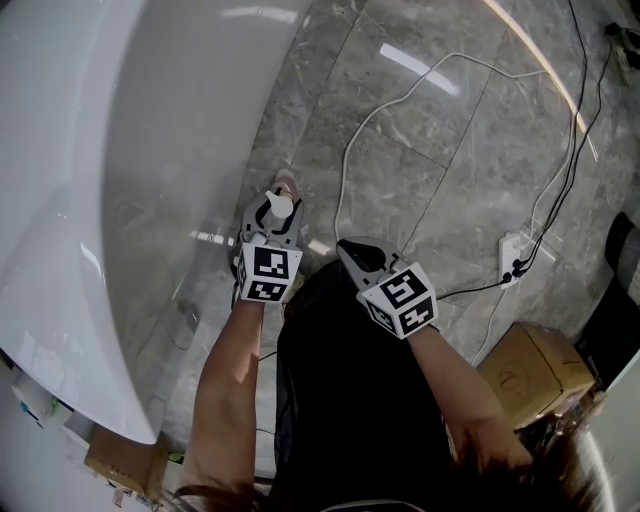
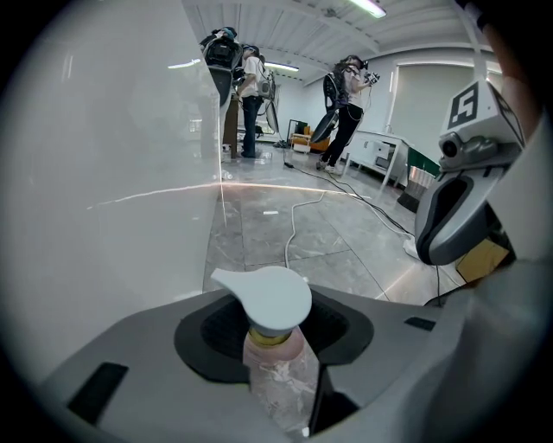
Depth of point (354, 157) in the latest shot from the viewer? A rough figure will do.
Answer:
About 7 ft.
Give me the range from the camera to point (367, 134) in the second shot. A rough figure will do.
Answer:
It's about 6 ft away.
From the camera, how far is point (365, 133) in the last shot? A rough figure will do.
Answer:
The camera is 6 ft from point (365, 133) in the last shot.
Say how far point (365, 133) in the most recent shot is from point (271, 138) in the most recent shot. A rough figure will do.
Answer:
That's roughly 11 ft.
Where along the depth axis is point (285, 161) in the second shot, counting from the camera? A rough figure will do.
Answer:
Around 6 ft.
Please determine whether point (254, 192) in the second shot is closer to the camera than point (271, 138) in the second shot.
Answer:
Yes
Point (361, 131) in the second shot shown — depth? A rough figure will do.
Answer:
The camera is 6 ft from point (361, 131) in the second shot shown.
